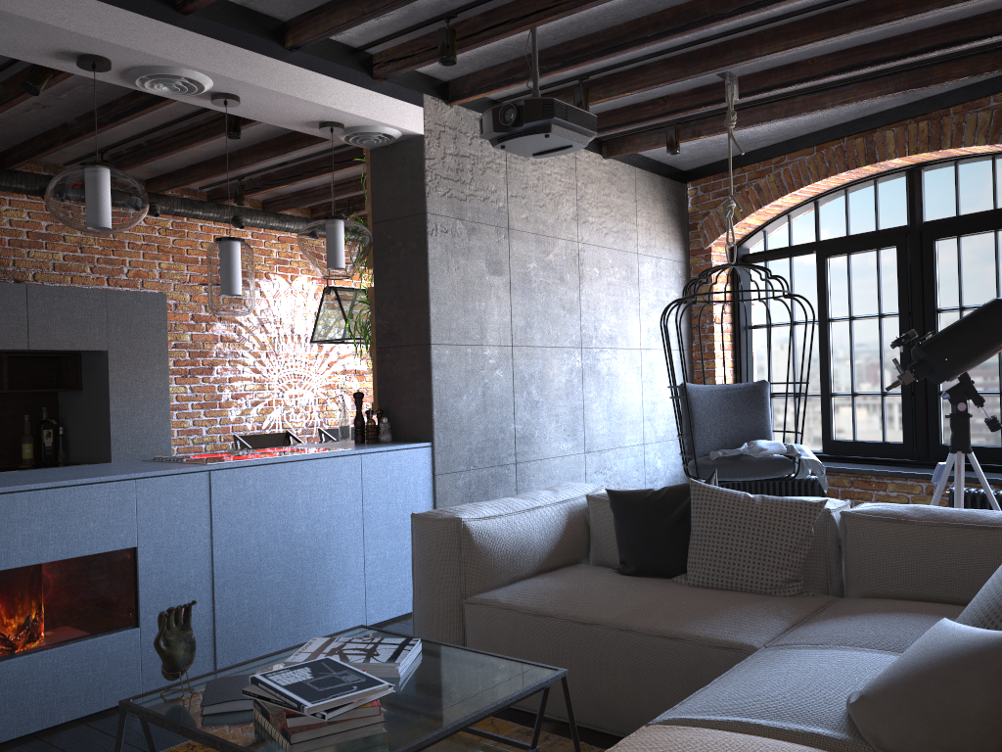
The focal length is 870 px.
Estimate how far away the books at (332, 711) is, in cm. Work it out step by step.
Opposite edges: (283, 707), (393, 690)
True span ≈ 24.1 cm
Apparent span = √((393 - 283)² + (707 - 690)²) = 111 px
Distance from the camera = focal length × true span / apparent span = 870 × 24.1 / 111 = 188.9 cm
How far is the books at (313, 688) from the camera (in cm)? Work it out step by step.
Opposite edges: (251, 677), (392, 688)
True span ≈ 30.4 cm
Apparent span = √((392 - 251)² + (688 - 677)²) = 141 px
Distance from the camera = focal length × true span / apparent span = 870 × 30.4 / 141 = 187.6 cm
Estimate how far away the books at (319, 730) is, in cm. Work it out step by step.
Opposite edges: (255, 719), (383, 718)
True span ≈ 27.5 cm
Apparent span = √((383 - 255)² + (719 - 718)²) = 128 px
Distance from the camera = focal length × true span / apparent span = 870 × 27.5 / 128 = 186.9 cm
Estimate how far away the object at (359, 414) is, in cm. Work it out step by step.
Opposite edges: (358, 390), (360, 444)
True span ≈ 28.3 cm
Apparent span = √((360 - 358)² + (444 - 390)²) = 54 px
Distance from the camera = focal length × true span / apparent span = 870 × 28.3 / 54 = 455.9 cm
